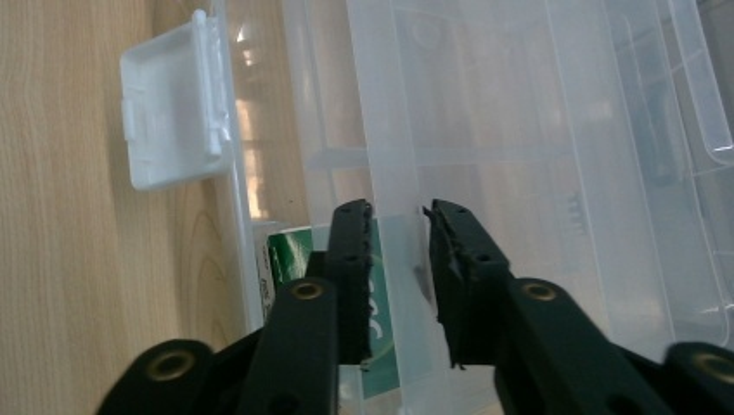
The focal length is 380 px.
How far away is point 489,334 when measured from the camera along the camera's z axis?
0.078m

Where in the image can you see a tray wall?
(390,217)

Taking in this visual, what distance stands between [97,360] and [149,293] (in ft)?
0.132

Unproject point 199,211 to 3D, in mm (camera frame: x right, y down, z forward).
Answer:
(-104, 3, 234)

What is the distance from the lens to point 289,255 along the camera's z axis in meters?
0.174

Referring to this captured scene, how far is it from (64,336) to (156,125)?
0.394 feet

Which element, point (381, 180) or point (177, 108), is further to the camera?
point (177, 108)

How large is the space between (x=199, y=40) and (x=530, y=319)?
6.28 inches

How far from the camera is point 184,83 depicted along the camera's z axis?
0.564ft

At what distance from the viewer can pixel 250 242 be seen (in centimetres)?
14.5

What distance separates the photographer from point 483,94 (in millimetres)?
191

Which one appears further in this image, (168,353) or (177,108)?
(177,108)

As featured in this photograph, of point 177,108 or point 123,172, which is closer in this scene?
point 177,108

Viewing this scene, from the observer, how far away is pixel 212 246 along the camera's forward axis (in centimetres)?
23.4

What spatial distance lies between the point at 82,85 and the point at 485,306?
249mm

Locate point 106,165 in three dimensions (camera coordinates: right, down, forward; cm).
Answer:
(-14.9, -2.4, 21.4)

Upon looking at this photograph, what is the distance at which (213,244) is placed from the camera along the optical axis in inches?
9.22

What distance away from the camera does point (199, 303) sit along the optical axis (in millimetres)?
225
